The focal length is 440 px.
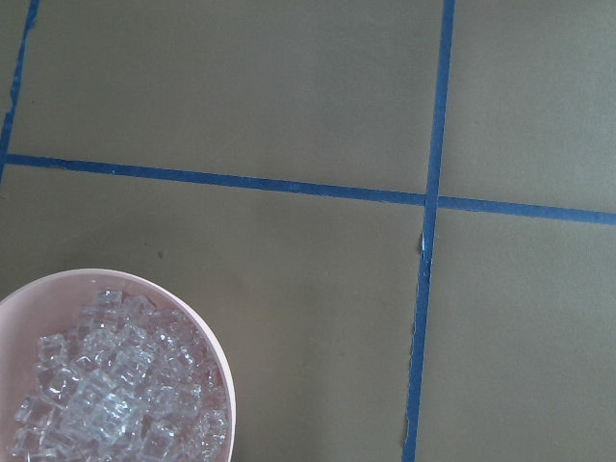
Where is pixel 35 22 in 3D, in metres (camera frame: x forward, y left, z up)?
(0.440, 0.272, 0.206)

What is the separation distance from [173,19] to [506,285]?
0.39 m

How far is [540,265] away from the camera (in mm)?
380

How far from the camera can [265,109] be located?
41.3 cm

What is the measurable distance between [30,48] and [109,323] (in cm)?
29.1

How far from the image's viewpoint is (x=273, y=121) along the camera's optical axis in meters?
0.41

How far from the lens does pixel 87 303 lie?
0.35m

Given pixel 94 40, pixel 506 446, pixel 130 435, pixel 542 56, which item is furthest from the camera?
pixel 94 40

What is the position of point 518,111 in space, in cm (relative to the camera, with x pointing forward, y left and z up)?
(39.8, -18.7, 10.6)

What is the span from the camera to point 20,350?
35.1cm

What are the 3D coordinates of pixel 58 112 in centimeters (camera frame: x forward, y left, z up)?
(42.6, 24.1, 11.3)

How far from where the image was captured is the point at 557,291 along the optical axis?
1.236ft

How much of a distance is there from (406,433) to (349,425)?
4.7cm

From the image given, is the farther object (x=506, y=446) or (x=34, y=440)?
(x=506, y=446)

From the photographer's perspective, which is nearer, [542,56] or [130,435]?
[130,435]

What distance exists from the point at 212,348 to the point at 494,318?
0.776ft

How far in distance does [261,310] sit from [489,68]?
0.30 m

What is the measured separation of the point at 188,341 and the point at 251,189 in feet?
0.47

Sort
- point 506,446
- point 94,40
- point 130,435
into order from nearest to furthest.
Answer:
1. point 130,435
2. point 506,446
3. point 94,40

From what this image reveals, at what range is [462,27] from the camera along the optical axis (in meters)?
0.41

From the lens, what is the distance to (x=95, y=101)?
1.394 ft

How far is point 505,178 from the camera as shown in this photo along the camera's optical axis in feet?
1.28
